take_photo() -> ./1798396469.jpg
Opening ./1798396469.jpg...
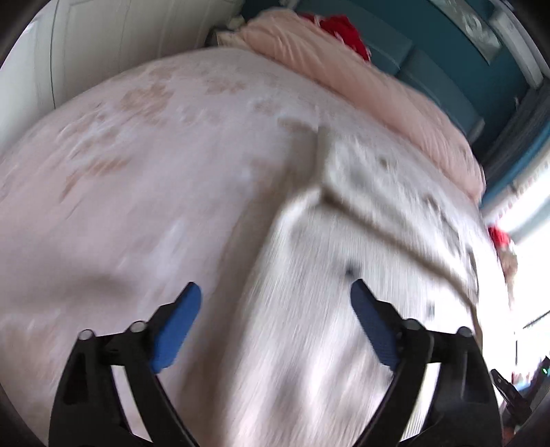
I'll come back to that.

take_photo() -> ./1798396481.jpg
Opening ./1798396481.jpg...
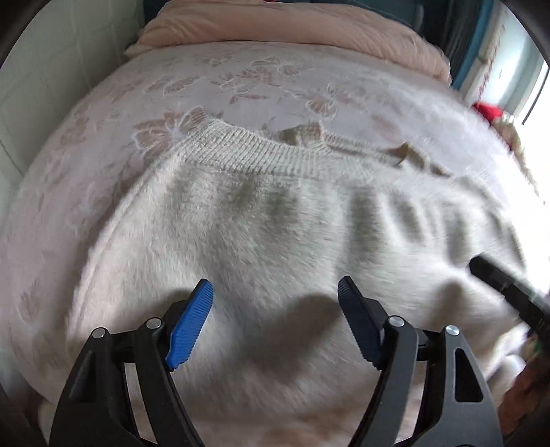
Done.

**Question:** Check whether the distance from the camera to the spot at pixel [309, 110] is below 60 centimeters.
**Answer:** yes

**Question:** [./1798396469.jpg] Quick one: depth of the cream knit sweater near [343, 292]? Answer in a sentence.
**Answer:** The depth of the cream knit sweater near [343, 292] is 18.7 centimeters.

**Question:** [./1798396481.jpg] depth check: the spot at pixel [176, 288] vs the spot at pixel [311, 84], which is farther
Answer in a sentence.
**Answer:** As for the spot at pixel [176, 288] and the spot at pixel [311, 84], the farther away is the spot at pixel [311, 84].

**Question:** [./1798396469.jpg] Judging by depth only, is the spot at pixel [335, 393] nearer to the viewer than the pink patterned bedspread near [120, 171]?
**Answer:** yes

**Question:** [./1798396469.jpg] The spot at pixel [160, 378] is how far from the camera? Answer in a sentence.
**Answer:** The spot at pixel [160, 378] appears at a camera distance of 9.5 centimeters.

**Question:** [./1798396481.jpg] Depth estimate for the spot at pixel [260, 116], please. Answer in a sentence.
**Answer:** Judging by eye, the spot at pixel [260, 116] is 27.4 centimeters from the camera.

